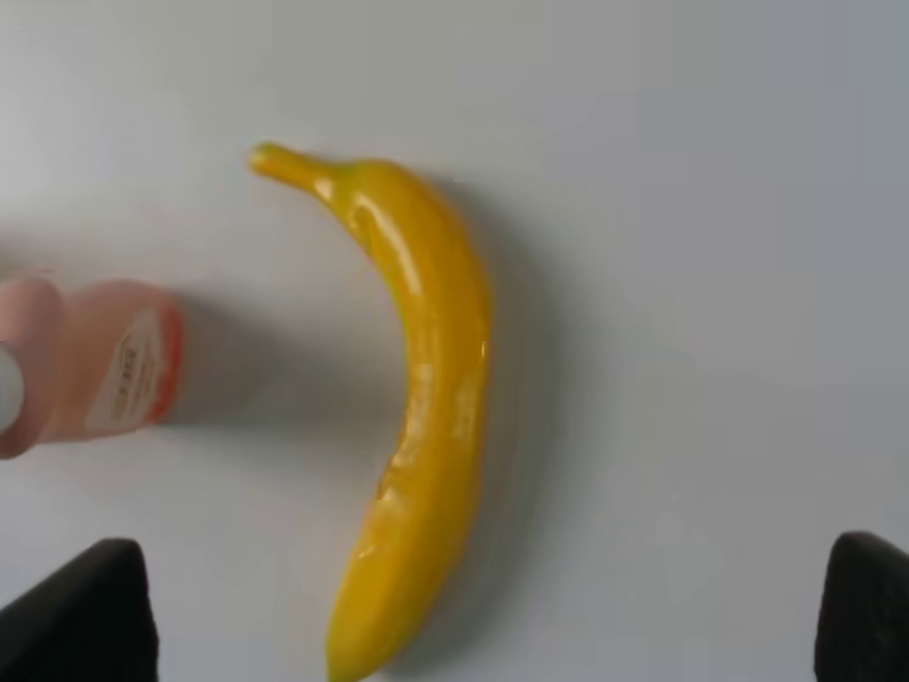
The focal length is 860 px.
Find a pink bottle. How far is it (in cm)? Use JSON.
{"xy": [90, 358], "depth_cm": 26.3}
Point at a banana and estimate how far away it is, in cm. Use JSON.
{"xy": [405, 228], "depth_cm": 30.3}
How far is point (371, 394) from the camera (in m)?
0.339
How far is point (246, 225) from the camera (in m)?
0.342
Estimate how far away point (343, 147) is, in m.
0.340
